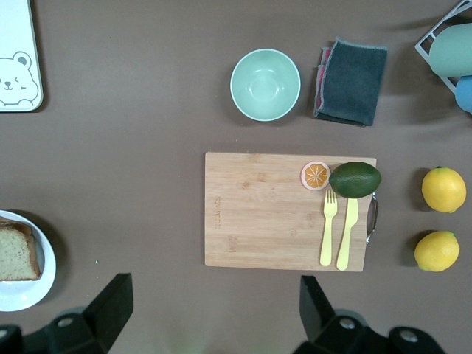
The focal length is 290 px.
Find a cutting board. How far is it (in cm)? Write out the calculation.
Position in the image: (287, 210)
Edges: (287, 269), (290, 155)
Size in pixels = sqrt((290 - 287)^2 + (269 - 155)^2) = 114 px
Actual size: about 23.7 cm
Distance = focal length * actual size / size in pixels = 290 * 23.7 / 114 = 60.3 cm
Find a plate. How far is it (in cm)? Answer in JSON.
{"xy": [33, 287], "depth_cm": 61.0}
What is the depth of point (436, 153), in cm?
54.7
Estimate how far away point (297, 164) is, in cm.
54.7
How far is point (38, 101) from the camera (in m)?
0.552
